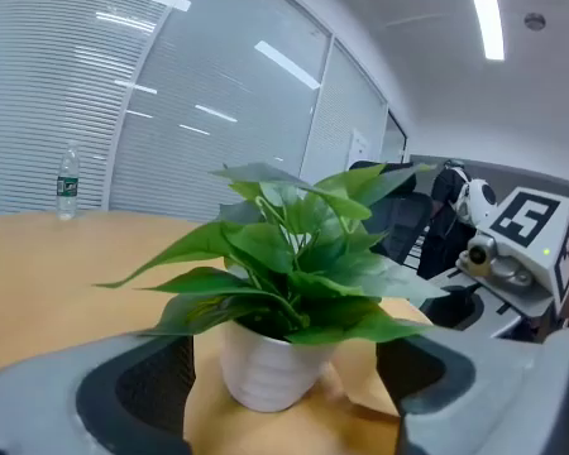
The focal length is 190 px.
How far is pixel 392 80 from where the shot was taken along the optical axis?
1.935 m

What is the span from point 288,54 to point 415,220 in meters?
1.293

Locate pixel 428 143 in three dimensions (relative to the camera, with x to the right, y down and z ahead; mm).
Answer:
(2274, -1356, 2469)

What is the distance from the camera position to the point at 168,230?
21.65 inches

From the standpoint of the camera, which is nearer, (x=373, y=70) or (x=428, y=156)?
(x=373, y=70)

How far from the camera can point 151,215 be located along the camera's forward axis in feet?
2.243

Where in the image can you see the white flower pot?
(263, 369)

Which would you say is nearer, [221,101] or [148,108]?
[148,108]

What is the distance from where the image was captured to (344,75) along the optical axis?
140.7 centimetres

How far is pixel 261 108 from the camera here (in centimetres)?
103.3

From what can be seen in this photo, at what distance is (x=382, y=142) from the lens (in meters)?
2.029

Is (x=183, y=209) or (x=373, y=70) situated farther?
(x=373, y=70)

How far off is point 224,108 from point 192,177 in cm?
40.9

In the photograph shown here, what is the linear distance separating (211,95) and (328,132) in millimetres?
936

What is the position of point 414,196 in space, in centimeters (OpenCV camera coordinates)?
(56.5, -13.8, 73.3)

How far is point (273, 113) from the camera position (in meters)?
1.095

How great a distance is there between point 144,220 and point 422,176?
3.252 meters

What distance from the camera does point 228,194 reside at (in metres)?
1.047
